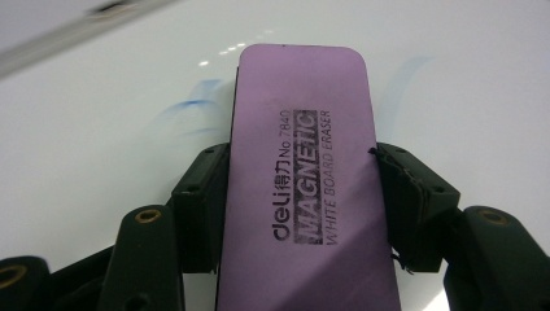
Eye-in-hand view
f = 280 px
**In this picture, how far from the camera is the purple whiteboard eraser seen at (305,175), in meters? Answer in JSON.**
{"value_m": 0.082}

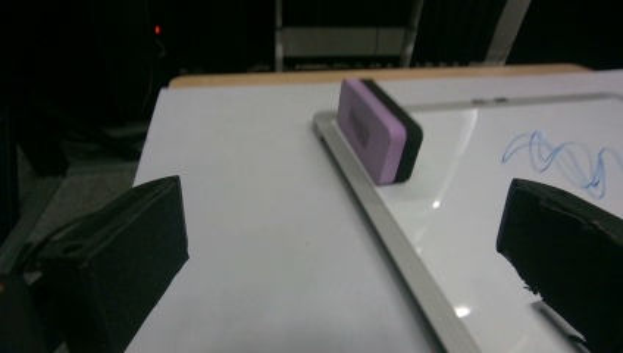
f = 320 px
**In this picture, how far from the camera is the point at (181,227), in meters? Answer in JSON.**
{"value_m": 0.085}

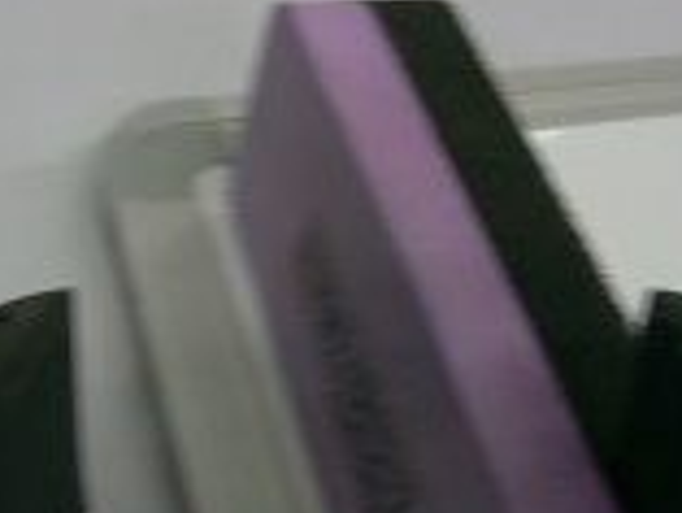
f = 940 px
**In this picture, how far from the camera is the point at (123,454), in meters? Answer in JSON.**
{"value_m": 0.155}

